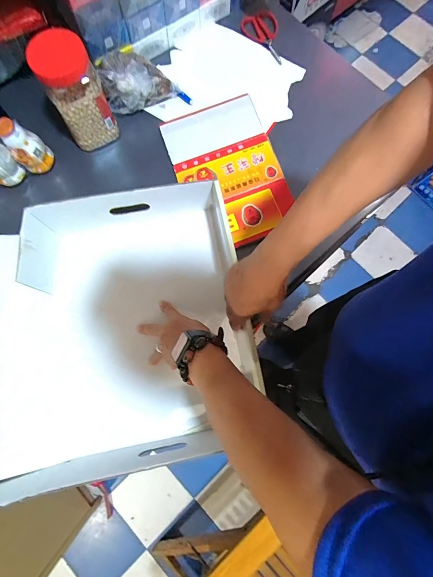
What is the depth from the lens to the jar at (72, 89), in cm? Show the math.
Edge pixels: (44, 30), (103, 147)
True size across the line of sight ~ 24.9 cm
Size in the image = sqrt((103 - 44)**2 + (147 - 30)**2) = 131 px
Focal length ~ 290 px
Distance = focal length * true size / size in the image = 290 * 24.9 / 131 = 55.1 cm
